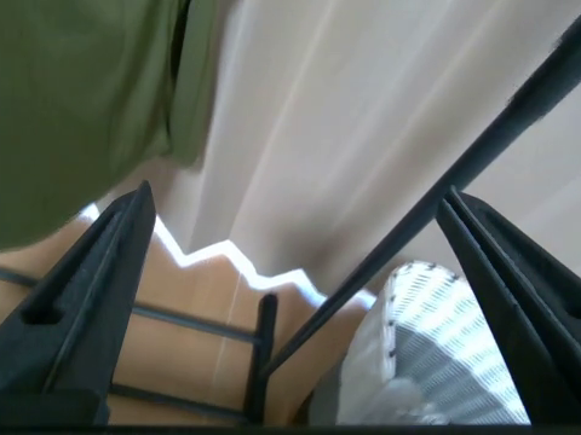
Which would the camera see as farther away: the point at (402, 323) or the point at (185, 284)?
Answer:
The point at (185, 284).
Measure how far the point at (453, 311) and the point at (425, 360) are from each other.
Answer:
Approx. 0.120 metres.
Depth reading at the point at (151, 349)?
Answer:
Approx. 0.763 metres.
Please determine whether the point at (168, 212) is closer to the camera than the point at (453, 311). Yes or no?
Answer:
No.
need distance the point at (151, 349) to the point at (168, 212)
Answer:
Approx. 0.294 metres.
